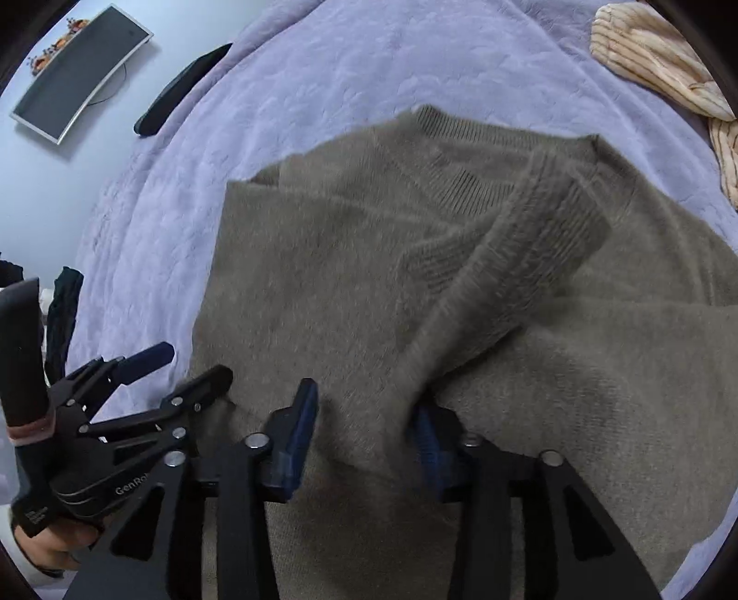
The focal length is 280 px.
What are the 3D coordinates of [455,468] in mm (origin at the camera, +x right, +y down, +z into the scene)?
(26, 42, 67)

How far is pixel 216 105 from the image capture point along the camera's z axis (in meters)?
0.30

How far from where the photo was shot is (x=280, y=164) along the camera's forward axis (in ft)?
0.64

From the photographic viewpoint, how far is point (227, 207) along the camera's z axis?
0.20 metres

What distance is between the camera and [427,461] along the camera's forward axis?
7.8cm

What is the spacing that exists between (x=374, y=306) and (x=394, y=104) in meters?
0.17

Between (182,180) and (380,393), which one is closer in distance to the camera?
(380,393)

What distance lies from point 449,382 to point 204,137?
1.277 feet

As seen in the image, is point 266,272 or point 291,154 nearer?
point 266,272

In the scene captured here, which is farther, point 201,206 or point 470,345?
point 201,206

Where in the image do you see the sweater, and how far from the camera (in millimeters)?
(323, 259), 158 millimeters

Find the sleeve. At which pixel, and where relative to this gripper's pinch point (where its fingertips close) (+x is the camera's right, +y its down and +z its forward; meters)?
(461, 333), offset (0.034, -0.030, -0.034)

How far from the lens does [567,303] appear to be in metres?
0.11

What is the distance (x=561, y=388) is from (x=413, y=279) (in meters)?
0.08

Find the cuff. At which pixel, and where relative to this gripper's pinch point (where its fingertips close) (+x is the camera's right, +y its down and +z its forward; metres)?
(544, 222), offset (0.056, -0.065, -0.057)

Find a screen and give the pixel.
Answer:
(79, 74)

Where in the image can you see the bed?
(569, 100)

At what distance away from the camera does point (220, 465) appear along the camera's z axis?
0.224 ft

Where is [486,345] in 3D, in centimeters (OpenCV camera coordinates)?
(4.9, 1.2, 10.3)

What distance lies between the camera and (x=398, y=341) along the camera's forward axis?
13.3 centimetres

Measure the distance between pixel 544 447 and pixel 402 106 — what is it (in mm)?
234

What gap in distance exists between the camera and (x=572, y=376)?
0.09 m
